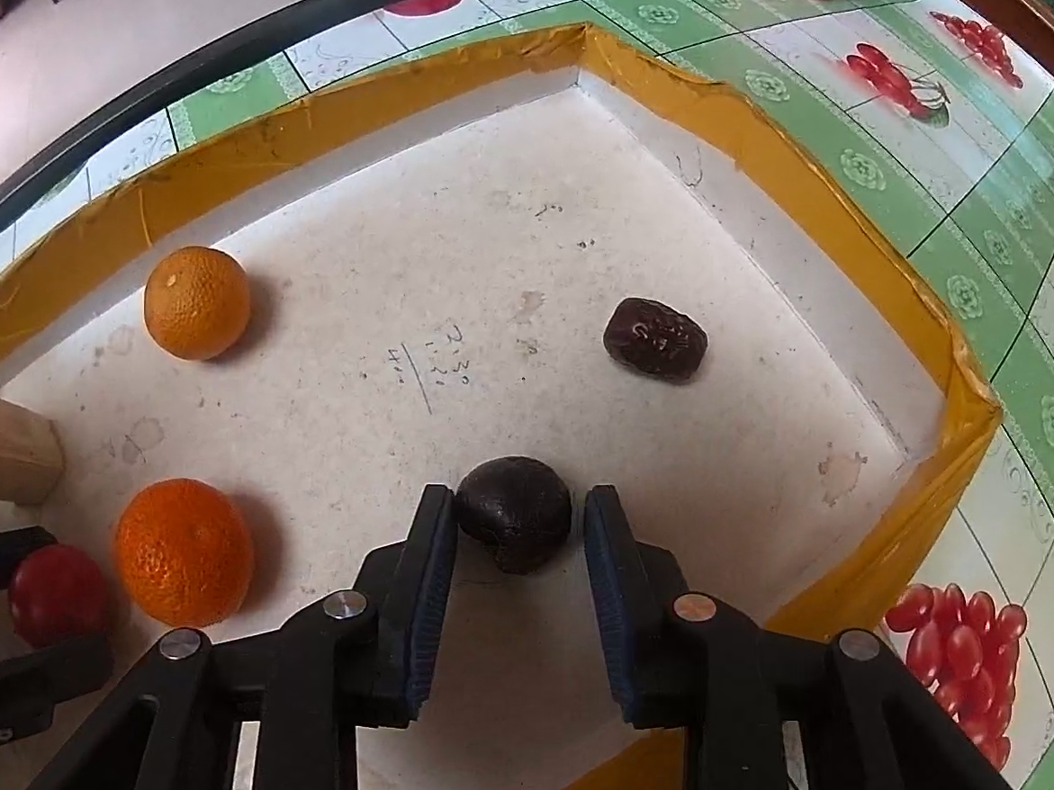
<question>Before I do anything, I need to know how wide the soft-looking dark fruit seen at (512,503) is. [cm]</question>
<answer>2.6 cm.</answer>
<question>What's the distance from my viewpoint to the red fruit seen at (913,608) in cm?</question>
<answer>11.8 cm.</answer>
